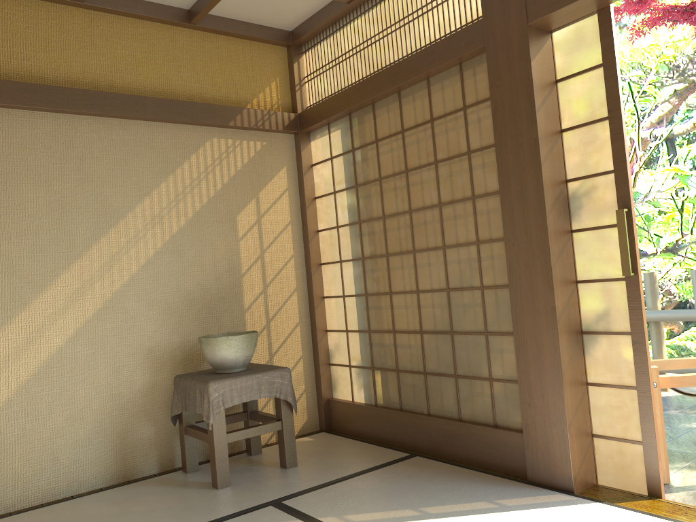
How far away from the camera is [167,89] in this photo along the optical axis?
13.1ft

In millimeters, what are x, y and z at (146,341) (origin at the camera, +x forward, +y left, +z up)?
(3779, 1263, -505)

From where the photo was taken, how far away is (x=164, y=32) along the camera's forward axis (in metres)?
4.01

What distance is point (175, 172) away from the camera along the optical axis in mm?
3983

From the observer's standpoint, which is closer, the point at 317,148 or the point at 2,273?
the point at 2,273

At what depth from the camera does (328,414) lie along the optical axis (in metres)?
4.46

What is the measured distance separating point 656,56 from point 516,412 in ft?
22.2

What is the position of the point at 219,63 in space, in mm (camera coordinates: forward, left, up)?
(4243, 902, 1390)

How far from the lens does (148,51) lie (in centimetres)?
394

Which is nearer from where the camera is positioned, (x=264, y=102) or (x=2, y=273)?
(x=2, y=273)

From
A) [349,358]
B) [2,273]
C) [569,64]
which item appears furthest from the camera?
[349,358]

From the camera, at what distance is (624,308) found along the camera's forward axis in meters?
2.78

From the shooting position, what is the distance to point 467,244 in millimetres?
3361

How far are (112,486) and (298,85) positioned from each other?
3000 millimetres

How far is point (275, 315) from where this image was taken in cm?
435

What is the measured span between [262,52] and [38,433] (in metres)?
2.95

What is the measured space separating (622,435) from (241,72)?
11.0 feet

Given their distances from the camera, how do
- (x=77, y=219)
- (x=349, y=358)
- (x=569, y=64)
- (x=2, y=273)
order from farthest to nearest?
(x=349, y=358) > (x=77, y=219) > (x=2, y=273) > (x=569, y=64)

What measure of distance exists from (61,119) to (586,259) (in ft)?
10.0

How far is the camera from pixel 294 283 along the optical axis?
446cm

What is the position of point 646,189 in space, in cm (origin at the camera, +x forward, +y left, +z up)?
(806, -399, 95)

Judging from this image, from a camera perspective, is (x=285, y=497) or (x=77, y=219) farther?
(x=77, y=219)

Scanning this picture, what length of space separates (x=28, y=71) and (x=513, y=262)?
9.65 ft
